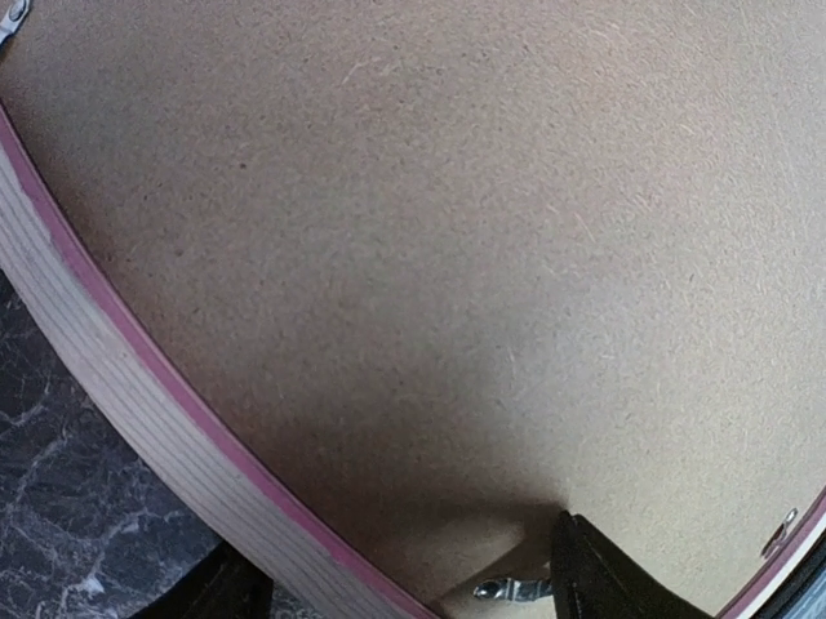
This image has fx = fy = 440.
How far do the arm's fingertips sit from the small metal turn clip near x=509, y=589?
Options: 4 cm | 3 cm
-> 3 cm
